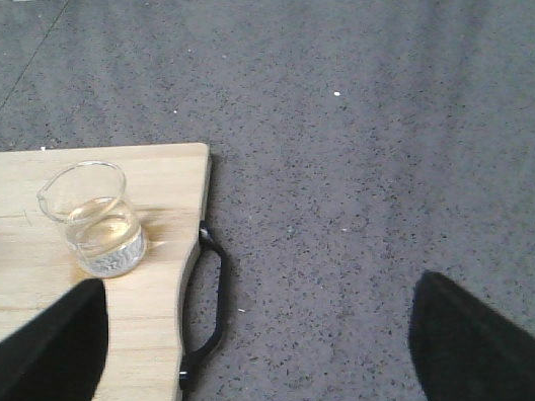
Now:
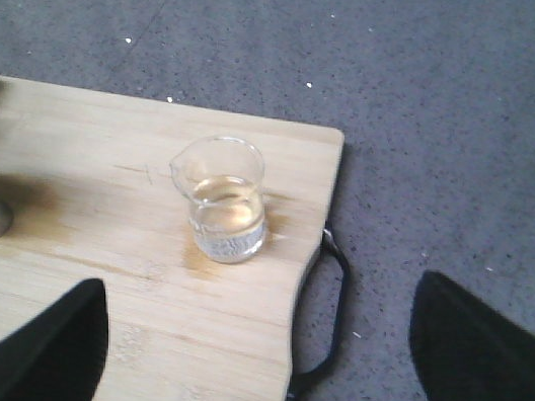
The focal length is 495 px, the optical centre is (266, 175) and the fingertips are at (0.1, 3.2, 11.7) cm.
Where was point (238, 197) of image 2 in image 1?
[112, 216]
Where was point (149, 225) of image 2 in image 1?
[33, 261]
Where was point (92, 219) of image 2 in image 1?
out of view
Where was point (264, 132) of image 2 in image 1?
[136, 157]
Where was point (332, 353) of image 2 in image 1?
[218, 329]
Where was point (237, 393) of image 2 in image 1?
[134, 383]
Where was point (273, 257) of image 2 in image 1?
[155, 262]
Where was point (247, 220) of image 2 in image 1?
[124, 233]
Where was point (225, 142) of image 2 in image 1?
[85, 167]
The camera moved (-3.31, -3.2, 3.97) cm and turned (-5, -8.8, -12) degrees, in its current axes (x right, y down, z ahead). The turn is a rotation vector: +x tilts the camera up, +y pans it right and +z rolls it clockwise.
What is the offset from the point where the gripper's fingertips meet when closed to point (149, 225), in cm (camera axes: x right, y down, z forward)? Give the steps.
In image 1: (33, 261)
Lens distortion: small
With the camera's turn undone = (33, 261) rotated by (5, 8.8, 12) degrees = (114, 174)
Disparity in y = 174 - 225 = -51 px
Pixels from centre = 174 - 175 = -1 px
Depth = (focal length * move down - pixels from centre * move ahead) / disparity = (495 * (-3.2) - (-1) * 3.97) / (-51) = (-1584 - (-3.97)) / (-51) = -1580.03 / (-51) = 31.0 cm
Right of the camera = (x - centre x) * depth / focal length = (149 - 266) * 31.0 / 495 = -7.3 cm
Down from the camera = (y - centre y) * depth / focal length = (225 - 175) * 31.0 / 495 = 3.1 cm
Offset = (right, down, depth) - fingertips = (-7.3, 3.1, 31.0) - (0.1, 3.2, 11.7) = (-7.4, -0.1, 19.3) cm
Between the fingers? no
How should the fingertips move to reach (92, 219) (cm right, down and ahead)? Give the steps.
In image 1: out of view, so can't triangulate
Depth ≈ 31.8 cm
Right of the camera = (x - centre x) * depth / focal length = (92 - 266) * 31.8 / 495 = -11.2 cm
Down from the camera = (y - centre y) * depth / focal length = (219 - 175) * 31.8 / 495 = 2.8 cm
Offset = (right, down, depth) - fingertips = (-11.2, 2.8, 31.8) - (0.1, 3.2, 11.7) = (-11.3, -0.4, 20.1) cm
Between the fingers? no
